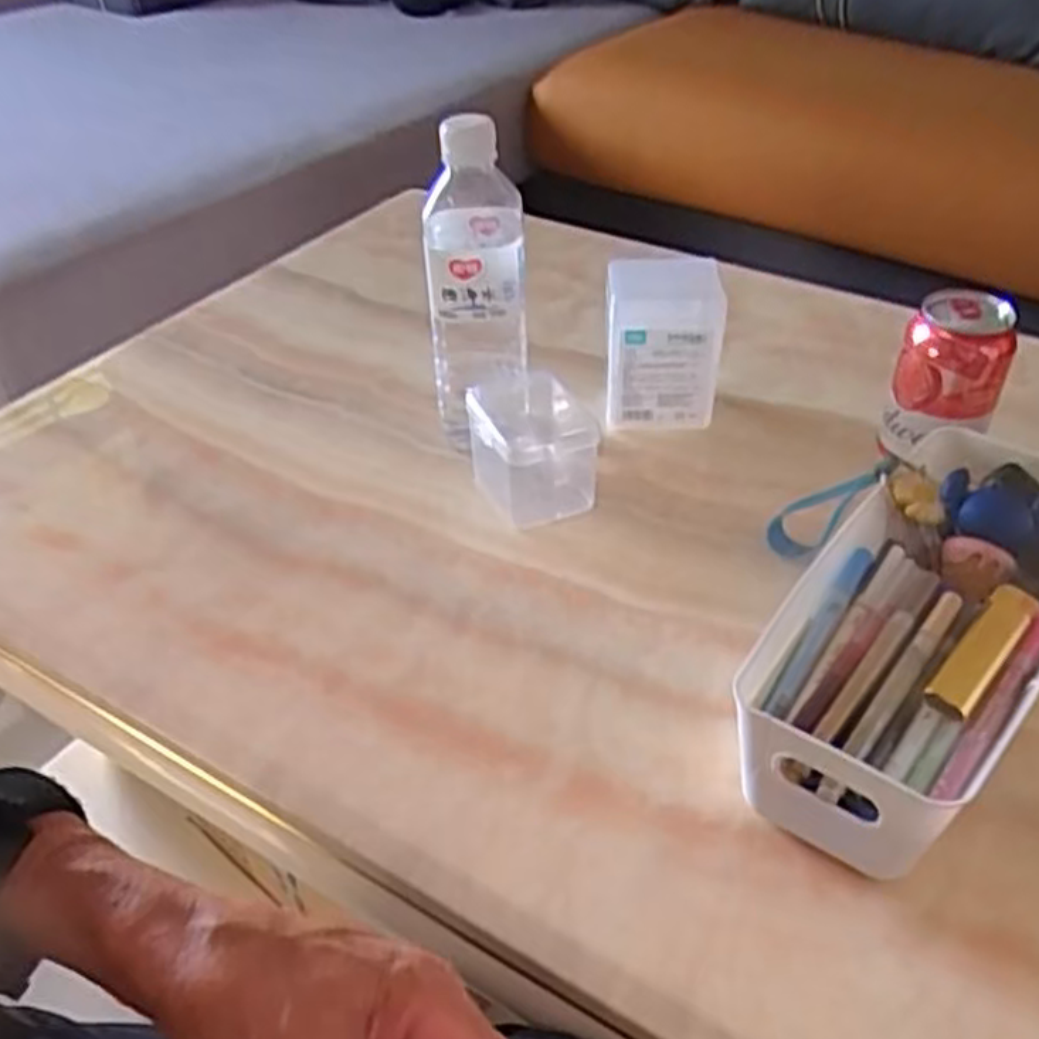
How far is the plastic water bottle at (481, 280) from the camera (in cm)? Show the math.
Opposite edges: (448, 116), (466, 448)
Physical size ≈ 21.3 cm
Size in pixels = √((466 − 448)² + (448 − 116)²) = 332 px
Focal length ≈ 990 px
Distance = focal length × physical size / size in pixels = 990 × 21.3 / 332 = 63.5 cm
